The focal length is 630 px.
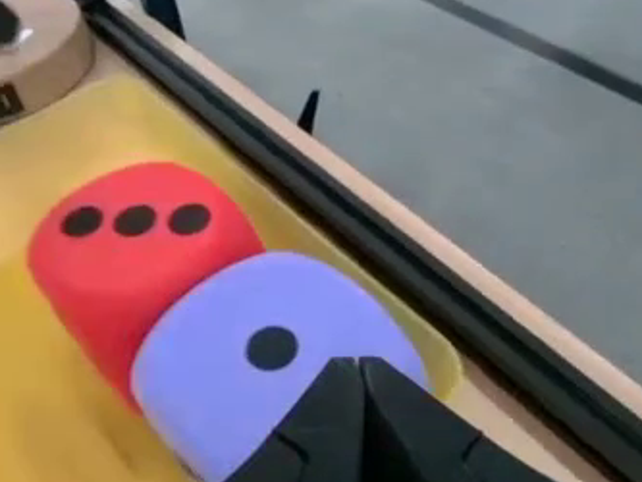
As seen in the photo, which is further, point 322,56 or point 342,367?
point 322,56

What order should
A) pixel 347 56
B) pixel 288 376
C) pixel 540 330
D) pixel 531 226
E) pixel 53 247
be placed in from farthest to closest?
pixel 347 56
pixel 531 226
pixel 540 330
pixel 53 247
pixel 288 376

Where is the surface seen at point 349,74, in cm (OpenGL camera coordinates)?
(8.4, 49.3, -190.1)

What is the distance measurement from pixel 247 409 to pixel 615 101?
1814 mm

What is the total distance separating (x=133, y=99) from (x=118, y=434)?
0.174 metres

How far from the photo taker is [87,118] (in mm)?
334

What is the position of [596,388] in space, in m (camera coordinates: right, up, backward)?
(0.112, -0.060, -0.255)

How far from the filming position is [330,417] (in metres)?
0.079

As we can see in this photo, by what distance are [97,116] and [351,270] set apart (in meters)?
0.158

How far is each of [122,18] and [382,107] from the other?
1361 millimetres

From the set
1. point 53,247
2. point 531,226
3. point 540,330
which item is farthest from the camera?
point 531,226

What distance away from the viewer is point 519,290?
133.7 cm

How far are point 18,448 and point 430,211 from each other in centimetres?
130.4

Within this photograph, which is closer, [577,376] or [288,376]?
[288,376]

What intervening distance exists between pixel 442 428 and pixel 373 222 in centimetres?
25.2

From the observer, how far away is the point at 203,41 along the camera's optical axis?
2082mm

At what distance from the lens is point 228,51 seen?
6.687 ft

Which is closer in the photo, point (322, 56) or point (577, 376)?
point (577, 376)

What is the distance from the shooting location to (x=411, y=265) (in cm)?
30.6

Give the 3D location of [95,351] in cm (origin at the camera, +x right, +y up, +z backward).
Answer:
(-8.5, -4.2, -23.3)

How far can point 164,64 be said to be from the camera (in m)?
0.442

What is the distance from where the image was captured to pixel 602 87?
5.878ft

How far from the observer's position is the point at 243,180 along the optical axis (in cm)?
37.2
